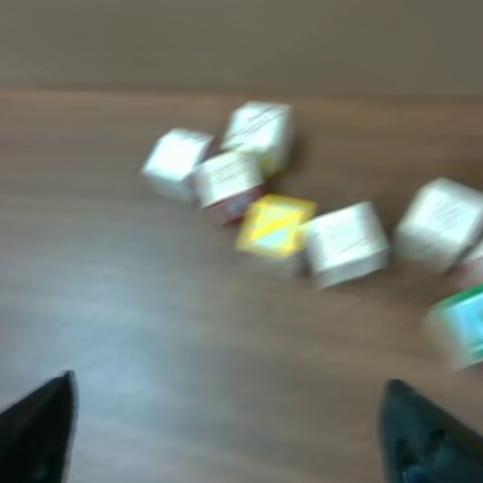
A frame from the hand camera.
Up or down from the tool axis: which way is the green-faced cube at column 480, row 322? Down.
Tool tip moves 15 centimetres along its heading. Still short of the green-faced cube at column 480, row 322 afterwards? No.
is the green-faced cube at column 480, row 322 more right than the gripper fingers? Yes.
